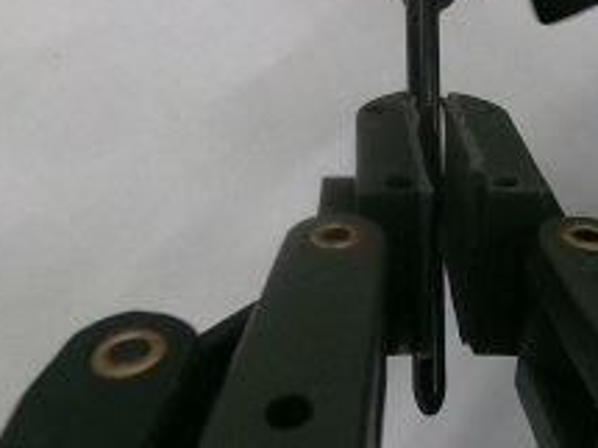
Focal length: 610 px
When you look at this photo, can you tell me which of the two, the surface at (x=6, y=371) or the surface at (x=399, y=187), is positioned farther away from the camera that took it? Answer: I'd go with the surface at (x=6, y=371).
I want to know how far the surface at (x=304, y=290) is from the camera. Use inches. Answer: The depth is 2.8 inches.
Please tell me the depth of the surface at (x=410, y=332) as seen from the camera. Use inches. Answer: 3.6 inches or so.
